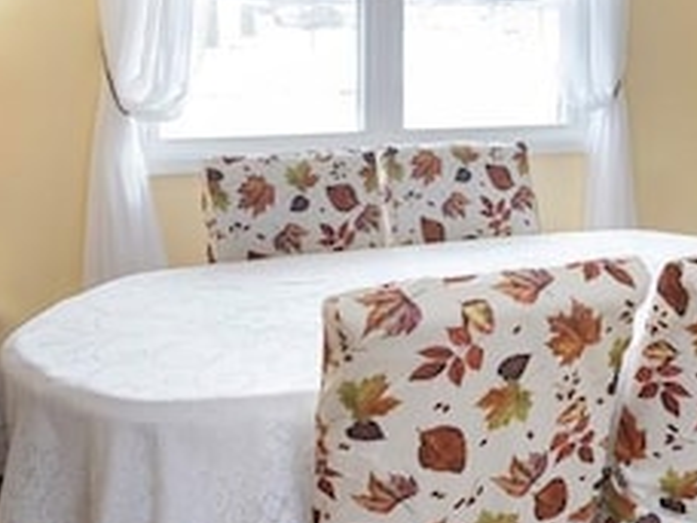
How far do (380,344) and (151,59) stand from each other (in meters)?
2.16

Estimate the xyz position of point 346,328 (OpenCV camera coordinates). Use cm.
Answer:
(0, 9, 152)

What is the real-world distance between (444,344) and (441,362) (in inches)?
1.2

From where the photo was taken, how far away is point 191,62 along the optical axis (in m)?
3.49

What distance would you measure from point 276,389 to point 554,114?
2.47 metres

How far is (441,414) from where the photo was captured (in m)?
1.61

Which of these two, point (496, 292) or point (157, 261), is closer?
point (496, 292)

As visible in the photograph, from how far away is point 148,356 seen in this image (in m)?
2.06

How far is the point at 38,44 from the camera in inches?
136

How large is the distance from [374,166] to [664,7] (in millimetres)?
1679

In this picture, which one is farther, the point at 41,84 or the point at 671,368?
the point at 41,84

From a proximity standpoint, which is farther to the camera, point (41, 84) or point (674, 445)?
point (41, 84)

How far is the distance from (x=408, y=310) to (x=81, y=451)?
0.66 meters

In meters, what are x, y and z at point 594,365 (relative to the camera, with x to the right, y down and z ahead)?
(0.39, 0.17, 1.66)

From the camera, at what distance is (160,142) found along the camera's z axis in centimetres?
360

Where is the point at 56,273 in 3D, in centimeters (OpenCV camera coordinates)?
(-89, 3, 358)

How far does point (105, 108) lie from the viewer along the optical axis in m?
3.45

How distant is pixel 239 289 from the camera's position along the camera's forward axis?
8.41 ft

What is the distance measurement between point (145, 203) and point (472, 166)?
1.05 m

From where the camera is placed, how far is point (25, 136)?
11.4ft

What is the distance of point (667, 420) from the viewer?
5.83ft
